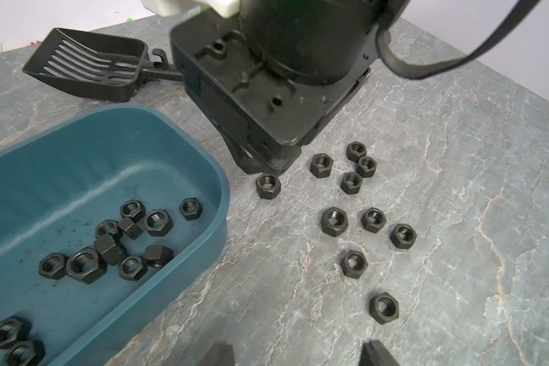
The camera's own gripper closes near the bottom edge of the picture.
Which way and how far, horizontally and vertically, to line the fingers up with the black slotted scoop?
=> 11 inches left, then 4 inches up.
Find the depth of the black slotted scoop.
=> 13 inches.
